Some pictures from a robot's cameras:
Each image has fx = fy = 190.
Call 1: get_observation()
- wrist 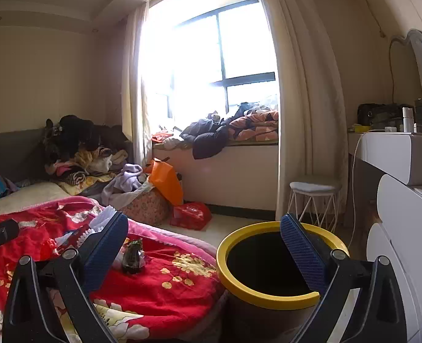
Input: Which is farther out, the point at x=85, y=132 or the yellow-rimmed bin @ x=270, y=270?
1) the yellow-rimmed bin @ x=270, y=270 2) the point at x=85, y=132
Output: 2
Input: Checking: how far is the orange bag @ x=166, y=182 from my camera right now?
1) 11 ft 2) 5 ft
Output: 2
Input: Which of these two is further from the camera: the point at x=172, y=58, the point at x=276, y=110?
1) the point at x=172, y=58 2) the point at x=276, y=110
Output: 1
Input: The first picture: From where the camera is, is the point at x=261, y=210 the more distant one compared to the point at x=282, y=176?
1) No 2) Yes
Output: 2
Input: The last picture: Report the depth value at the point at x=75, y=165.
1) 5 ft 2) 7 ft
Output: 1
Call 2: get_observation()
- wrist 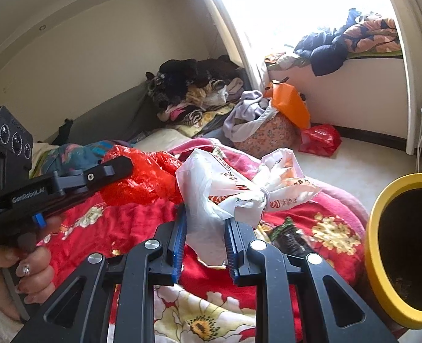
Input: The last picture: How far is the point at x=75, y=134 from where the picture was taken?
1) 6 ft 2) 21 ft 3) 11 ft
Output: 1
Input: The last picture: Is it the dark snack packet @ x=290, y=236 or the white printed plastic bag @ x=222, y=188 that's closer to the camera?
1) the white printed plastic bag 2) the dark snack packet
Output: 1
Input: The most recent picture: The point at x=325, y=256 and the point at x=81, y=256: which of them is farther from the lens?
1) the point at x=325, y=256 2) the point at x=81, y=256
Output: 2
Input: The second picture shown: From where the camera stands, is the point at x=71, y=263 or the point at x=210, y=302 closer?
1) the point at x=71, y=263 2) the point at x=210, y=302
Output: 2
